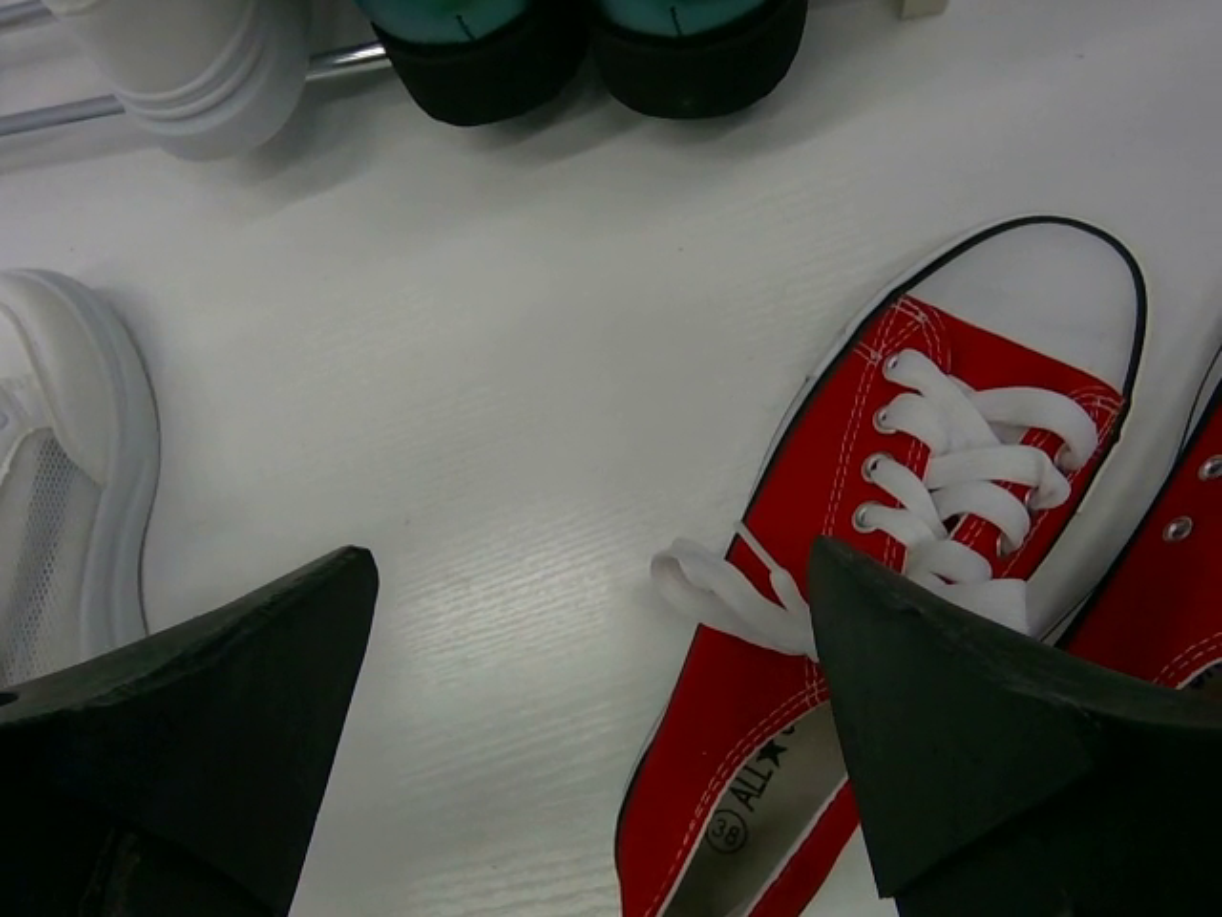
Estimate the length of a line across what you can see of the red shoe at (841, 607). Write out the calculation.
Actual size ≈ 23.0 cm
Endpoints: (618, 872), (1135, 261)
Size in the image = sqrt((1135 - 618)^2 + (872 - 261)^2) = 800 px
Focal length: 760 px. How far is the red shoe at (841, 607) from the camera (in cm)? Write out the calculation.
Depth = focal length * actual size / size in the image = 760 * 23.0 / 800 = 21.9 cm
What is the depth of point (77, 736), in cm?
6.8
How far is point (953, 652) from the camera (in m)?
0.088
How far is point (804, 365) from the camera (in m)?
0.269
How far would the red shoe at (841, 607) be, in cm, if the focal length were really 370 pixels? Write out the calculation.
Depth = focal length * actual size / size in the image = 370 * 23.0 / 800 = 10.6 cm
